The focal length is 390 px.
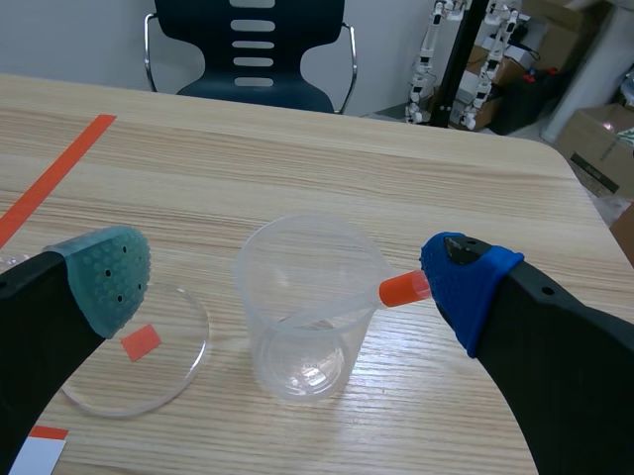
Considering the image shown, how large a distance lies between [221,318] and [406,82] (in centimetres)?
181.7

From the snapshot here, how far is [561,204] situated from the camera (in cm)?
42.5

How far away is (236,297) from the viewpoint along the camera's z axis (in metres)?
0.292

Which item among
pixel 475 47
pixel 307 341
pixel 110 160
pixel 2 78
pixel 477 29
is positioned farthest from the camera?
pixel 475 47

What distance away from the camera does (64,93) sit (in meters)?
0.454

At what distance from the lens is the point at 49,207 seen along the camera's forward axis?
1.084ft

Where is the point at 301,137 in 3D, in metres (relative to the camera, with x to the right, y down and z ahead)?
(-0.025, -0.114, 0.450)

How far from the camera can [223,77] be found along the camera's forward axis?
3.632 ft

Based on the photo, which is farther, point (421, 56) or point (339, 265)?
point (421, 56)

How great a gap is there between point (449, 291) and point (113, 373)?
22.6 cm

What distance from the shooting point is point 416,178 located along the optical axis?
16.66 inches

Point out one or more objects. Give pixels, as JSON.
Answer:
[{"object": "clear cup", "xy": [308, 308]}]

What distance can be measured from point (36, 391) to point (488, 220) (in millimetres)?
387

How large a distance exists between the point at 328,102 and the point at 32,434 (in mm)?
1045

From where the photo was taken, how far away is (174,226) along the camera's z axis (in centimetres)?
33.3

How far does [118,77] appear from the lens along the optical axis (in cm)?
116.4

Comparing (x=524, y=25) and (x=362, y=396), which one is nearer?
(x=362, y=396)

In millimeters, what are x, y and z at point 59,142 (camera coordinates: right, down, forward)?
(-269, -95, 391)
